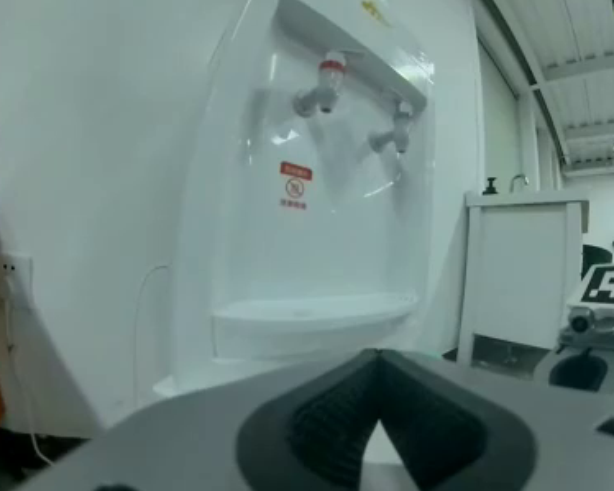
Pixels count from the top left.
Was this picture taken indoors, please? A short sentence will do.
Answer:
Yes, it was taken indoors.
Where along the depth axis is the spot at (490, 245), counting from the camera? [centimeters] A rough figure will do.
Answer:
83 centimeters
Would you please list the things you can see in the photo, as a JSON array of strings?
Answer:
["water dispenser", "red-ringed tap", "second tap", "red warning label", "wall socket", "cable", "white cabinet", "faucet", "black pump bottle", "black-and-white marker", "gripper"]
Need to know if the spot at (475, 238) is further from the camera than the spot at (486, 64). True or false?
Answer:
false
From the camera, how far is the dispenser near (325, 137)? [centimeters] A rough figure will do.
Answer:
26 centimeters
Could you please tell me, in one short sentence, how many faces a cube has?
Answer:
A cube has six faces.
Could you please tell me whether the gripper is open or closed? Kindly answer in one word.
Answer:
Closed
I'm trying to figure out how much farther back the spot at (389, 12) is than the spot at (240, 311). Any idea? [centimeters] A rough figure will do.
Answer:
6 centimeters
